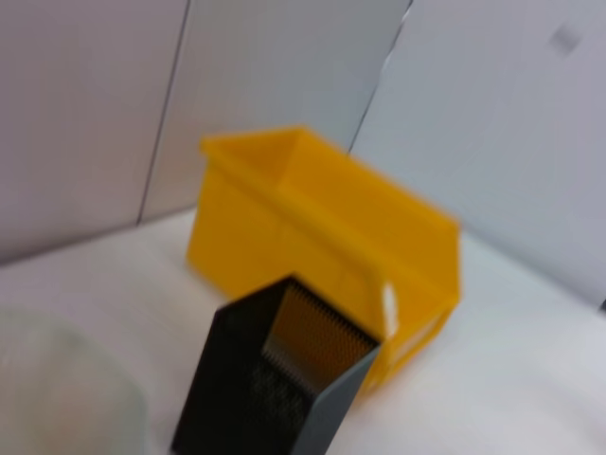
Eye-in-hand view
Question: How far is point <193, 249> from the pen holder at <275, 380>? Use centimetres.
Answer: approx. 24 cm

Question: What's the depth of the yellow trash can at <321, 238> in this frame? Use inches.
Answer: approx. 16 in

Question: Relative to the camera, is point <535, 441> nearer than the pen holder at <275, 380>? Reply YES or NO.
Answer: NO

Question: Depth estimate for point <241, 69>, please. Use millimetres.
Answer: approx. 551 mm

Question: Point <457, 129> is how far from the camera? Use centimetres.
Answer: approx. 81 cm

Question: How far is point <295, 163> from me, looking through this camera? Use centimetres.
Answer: approx. 57 cm

